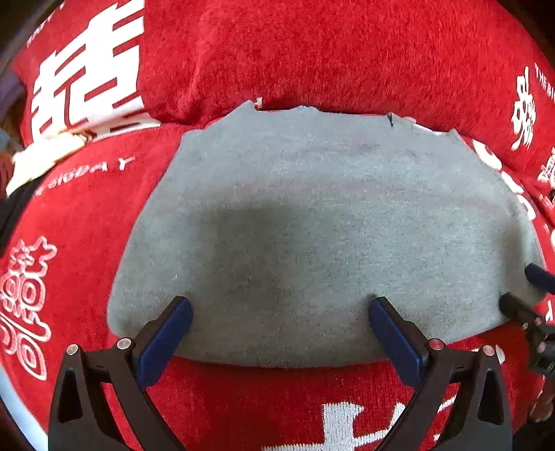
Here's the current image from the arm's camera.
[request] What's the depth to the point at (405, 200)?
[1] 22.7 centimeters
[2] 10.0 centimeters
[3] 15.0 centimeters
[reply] 3
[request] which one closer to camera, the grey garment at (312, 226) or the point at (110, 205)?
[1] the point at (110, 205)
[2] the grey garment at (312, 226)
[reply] 2
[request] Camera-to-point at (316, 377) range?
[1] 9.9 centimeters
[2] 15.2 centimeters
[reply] 1
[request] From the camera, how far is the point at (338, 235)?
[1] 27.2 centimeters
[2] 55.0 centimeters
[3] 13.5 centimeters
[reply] 3
